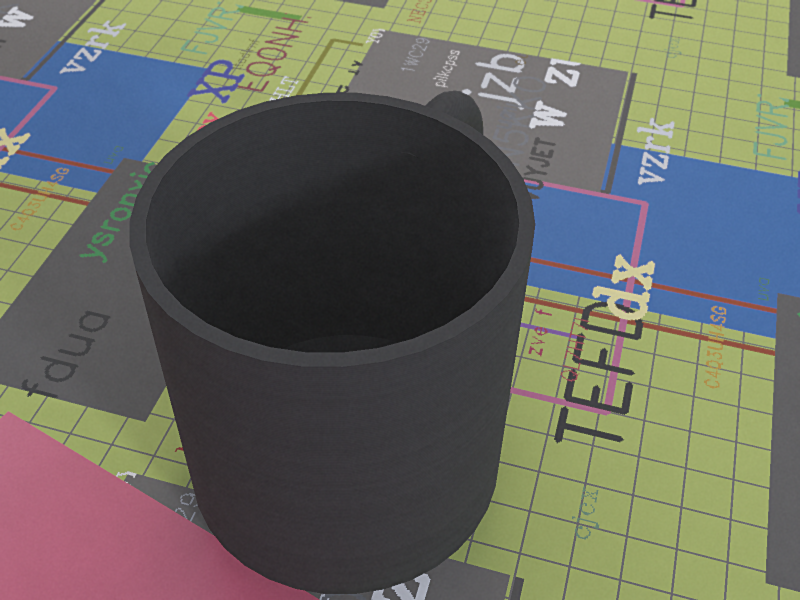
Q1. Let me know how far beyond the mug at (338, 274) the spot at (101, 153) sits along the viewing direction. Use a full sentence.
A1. The range offset of the spot at (101, 153) beyond the mug at (338, 274) is 75 mm.

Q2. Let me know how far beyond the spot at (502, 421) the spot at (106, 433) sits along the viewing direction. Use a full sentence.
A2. The range offset of the spot at (106, 433) beyond the spot at (502, 421) is 36 mm.

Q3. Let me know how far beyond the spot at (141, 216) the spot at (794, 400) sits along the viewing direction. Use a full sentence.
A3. The range offset of the spot at (794, 400) beyond the spot at (141, 216) is 73 mm.

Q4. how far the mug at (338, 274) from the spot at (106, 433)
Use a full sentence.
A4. The mug at (338, 274) and the spot at (106, 433) are 71 mm apart.

